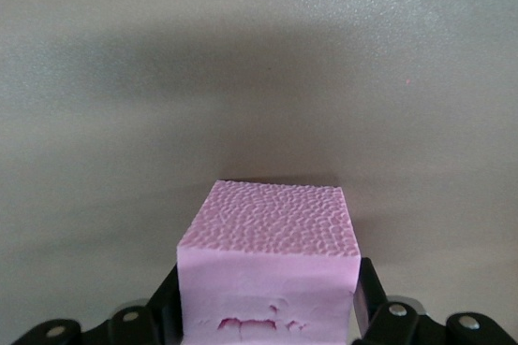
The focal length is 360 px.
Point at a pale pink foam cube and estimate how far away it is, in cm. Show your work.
Position in the image: (270, 255)
Edges: (178, 272), (358, 272)
Span in pixels = 358 − 178 = 180 px
Real span ≈ 5.9 cm
Depth = focal length × real span ÷ span in pixels = 360 × 5.9 ÷ 180 = 11.8 cm
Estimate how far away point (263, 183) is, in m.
0.17
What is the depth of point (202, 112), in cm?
16.4
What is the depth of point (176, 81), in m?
0.16
